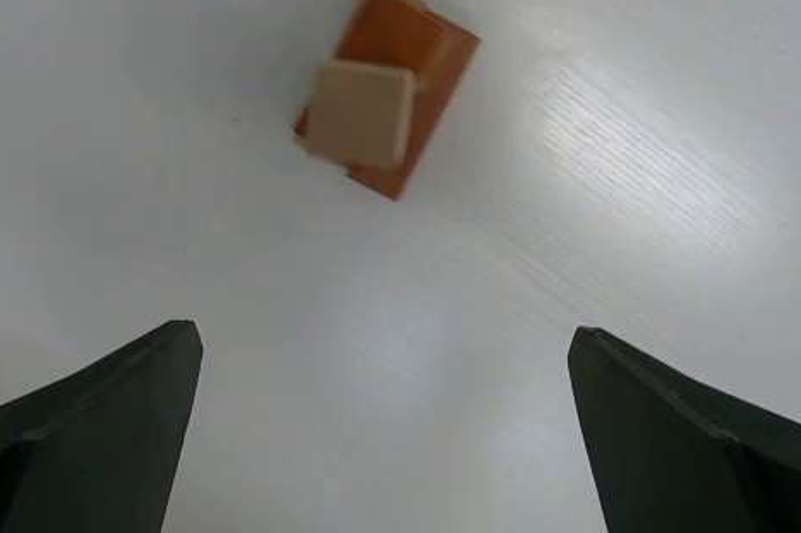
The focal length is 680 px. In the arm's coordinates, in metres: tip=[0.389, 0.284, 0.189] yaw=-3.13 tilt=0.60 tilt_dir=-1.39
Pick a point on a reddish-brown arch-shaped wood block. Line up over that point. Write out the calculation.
Reddish-brown arch-shaped wood block: pixel (391, 29)
Where the gripper would land: (431, 174)
Offset right in the image: about -0.008 m
Offset up in the image: about 0.068 m
Image right, in the arm's axes = (cos(yaw), sin(yaw)) = (cos(-3.13), sin(-3.13)) = (-1.000, -0.012)
Image up, in the arm's axes = (-sin(yaw), cos(yaw)) = (0.012, -1.000)
Move = offset right * image right + offset up * image up = -0.008 * (-1.000, -0.012) + 0.068 * (0.012, -1.000) = (0.009, -0.068) m
Goal = tip + move = (0.389, 0.284) + (0.009, -0.068) = (0.398, 0.216) m
Distance to move = sqrt(0.009^2 + (-0.068)^2) = 0.069 m
Lined up to begin with (within 0.02 m)? 0.069 >= 0.02, so no
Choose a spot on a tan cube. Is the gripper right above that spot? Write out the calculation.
Tan cube: pixel (362, 103)
Where the gripper would land: (431, 174)
Offset right in the image: about -0.014 m
Offset up in the image: about 0.045 m
Image right, in the arm's axes = (cos(yaw), sin(yaw)) = (cos(-3.13), sin(-3.13)) = (-1.000, -0.012)
Image up, in the arm's axes = (-sin(yaw), cos(yaw)) = (0.012, -1.000)
Move = offset right * image right + offset up * image up = -0.014 * (-1.000, -0.012) + 0.045 * (0.012, -1.000) = (0.015, -0.045) m
Goal = tip + move = (0.389, 0.284) + (0.015, -0.045) = (0.404, 0.239) m
Distance to move = sqrt(0.015^2 + (-0.045)^2) = 0.047 m
Lined up (within 0.02 m)? 0.047 >= 0.02, so no
